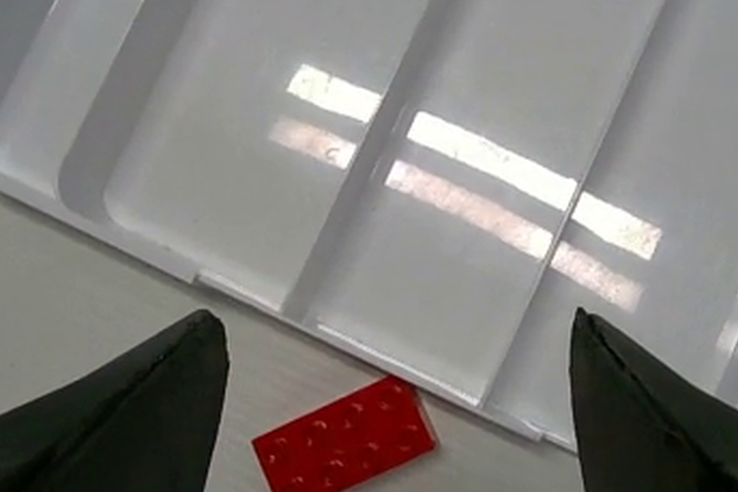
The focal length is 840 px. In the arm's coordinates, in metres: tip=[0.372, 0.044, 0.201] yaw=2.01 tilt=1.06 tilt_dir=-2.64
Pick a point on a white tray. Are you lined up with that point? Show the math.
White tray: at (646, 33)
Spot straight below the gripper: (465, 358)
Error right in the picture ≈ 0.073 m
Error up in the picture ≈ 0.128 m
Picture right, in the arm's axes = (cos(yaw), sin(yaw)) = (cos(2.01), sin(2.01)) = (-0.425, 0.905)
Picture up, in the arm's axes = (-sin(yaw), cos(yaw)) = (-0.905, -0.425)
Move = error right × picture right + error up × picture up = 0.073 × (-0.425, 0.905) + 0.128 × (-0.905, -0.425) = (-0.147, 0.012) m
New position = tip + move = (0.372, 0.044) + (-0.147, 0.012) = (0.225, 0.056) m
Distance to move = √((-0.147)² + 0.012²) = 0.147 m
Lined up (within 0.02 m)? 0.147 ≥ 0.02, so no
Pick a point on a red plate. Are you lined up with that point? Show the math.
Red plate: at (342, 447)
Spot straight below the gripper: (465, 358)
Error right in the picture ≈ -0.045 m
Error up in the picture ≈ -0.034 m
Picture right, in the arm's axes = (cos(yaw), sin(yaw)) = (cos(2.01), sin(2.01)) = (-0.425, 0.905)
Picture up, in the arm's axes = (-sin(yaw), cos(yaw)) = (-0.905, -0.425)
Move = error right × picture right + error up × picture up = -0.045 × (-0.425, 0.905) + (-0.034) × (-0.905, -0.425) = (0.050, -0.026) m
New position = tip + move = (0.372, 0.044) + (0.050, -0.026) = (0.422, 0.018) m
Distance to move = √(0.050² + (-0.026)²) = 0.056 m
Lined up (within 0.02 m)? 0.056 ≥ 0.02, so no
